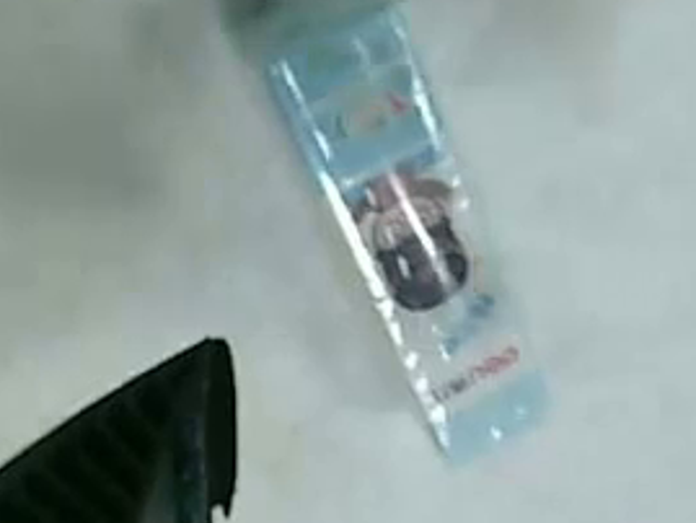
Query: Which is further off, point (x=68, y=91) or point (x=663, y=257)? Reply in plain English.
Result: Point (x=663, y=257) is deeper.
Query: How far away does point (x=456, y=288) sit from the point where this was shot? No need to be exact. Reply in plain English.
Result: About 163 mm.
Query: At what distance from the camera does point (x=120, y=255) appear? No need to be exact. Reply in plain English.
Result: Estimated at 156 mm.
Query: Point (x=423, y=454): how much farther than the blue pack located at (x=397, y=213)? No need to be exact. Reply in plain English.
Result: I'd say 26 mm.
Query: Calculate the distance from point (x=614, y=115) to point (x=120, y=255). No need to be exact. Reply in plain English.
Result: Just about 73 mm.
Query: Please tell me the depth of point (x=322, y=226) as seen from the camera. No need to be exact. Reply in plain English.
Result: Somewhere near 163 mm.
